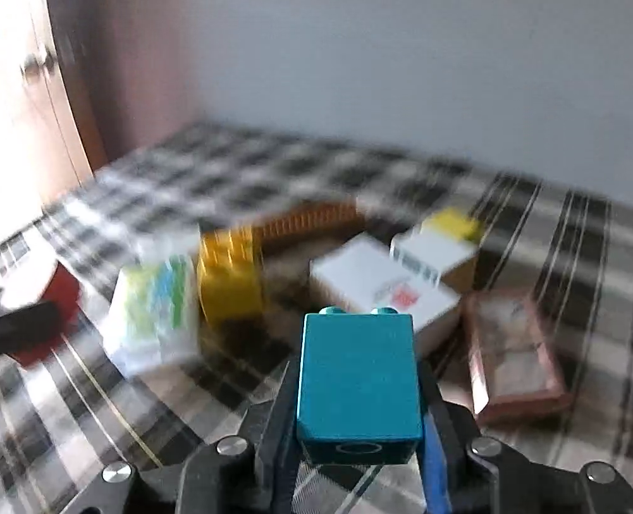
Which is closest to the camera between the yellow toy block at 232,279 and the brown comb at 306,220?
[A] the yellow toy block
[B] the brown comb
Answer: A
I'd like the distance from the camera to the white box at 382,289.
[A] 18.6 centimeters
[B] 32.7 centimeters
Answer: A
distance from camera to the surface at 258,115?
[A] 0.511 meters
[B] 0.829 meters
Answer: A
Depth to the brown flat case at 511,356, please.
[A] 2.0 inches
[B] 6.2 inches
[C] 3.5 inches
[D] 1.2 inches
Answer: B
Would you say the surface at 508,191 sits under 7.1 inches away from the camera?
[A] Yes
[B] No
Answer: B
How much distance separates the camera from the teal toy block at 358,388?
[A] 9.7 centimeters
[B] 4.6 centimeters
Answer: A
